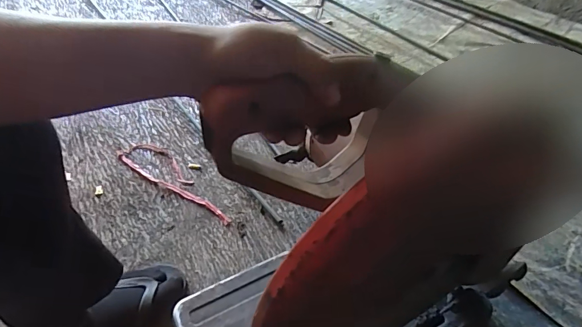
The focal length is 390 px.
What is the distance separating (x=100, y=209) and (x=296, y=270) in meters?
0.717

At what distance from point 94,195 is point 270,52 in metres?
0.768

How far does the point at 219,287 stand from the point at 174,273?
0.113 meters

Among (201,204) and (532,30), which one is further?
(532,30)

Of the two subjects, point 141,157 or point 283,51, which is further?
point 141,157

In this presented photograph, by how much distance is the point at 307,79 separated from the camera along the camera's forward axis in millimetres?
263

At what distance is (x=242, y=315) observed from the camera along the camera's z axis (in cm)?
60.1

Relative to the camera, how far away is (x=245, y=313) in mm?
603

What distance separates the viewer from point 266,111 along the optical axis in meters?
0.268

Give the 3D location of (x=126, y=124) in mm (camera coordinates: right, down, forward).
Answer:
(-442, -105, 1044)

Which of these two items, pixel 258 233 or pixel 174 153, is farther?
pixel 174 153

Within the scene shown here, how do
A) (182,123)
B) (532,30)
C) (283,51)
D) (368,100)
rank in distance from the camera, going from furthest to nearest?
(532,30), (182,123), (368,100), (283,51)

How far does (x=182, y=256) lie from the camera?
758 millimetres

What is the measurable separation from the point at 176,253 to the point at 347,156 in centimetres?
50.8

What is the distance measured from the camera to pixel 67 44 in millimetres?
261

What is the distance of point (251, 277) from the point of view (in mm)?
644

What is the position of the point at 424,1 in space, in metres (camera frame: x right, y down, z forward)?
(0.484, -0.588, 1.414)

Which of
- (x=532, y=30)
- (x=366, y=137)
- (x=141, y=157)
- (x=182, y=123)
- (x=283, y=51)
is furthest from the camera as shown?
(x=532, y=30)

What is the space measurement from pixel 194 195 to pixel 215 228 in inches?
4.06

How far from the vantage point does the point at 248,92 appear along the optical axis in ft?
0.839

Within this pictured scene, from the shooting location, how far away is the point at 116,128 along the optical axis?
1.037m

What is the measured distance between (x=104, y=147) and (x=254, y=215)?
0.449m

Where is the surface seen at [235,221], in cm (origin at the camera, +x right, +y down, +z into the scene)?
(-11.6, 12.2, 81.3)
